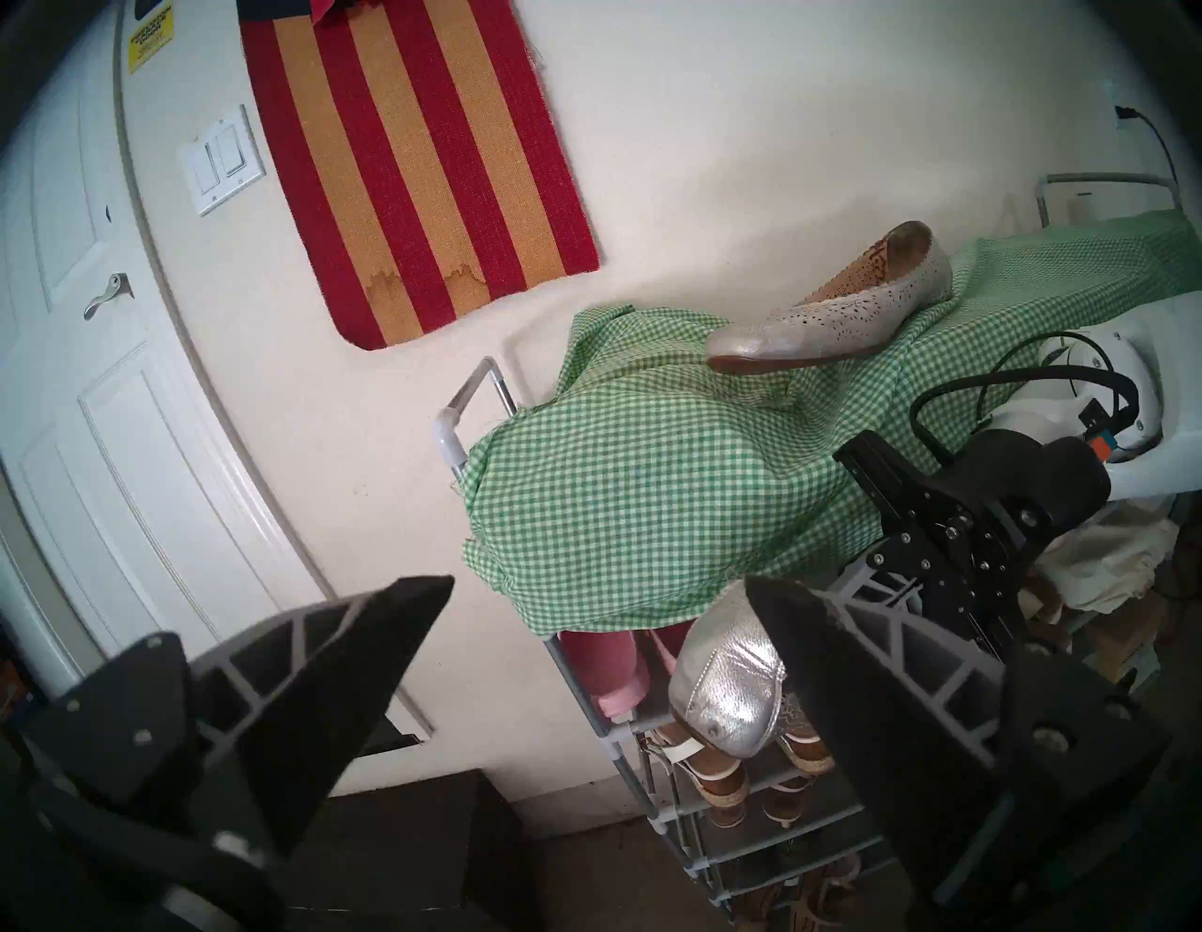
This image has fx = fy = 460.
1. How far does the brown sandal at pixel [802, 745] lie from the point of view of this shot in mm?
459mm, roughly.
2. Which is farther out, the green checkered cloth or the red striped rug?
The red striped rug lies farther out.
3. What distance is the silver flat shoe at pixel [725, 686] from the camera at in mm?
The depth is 202mm.
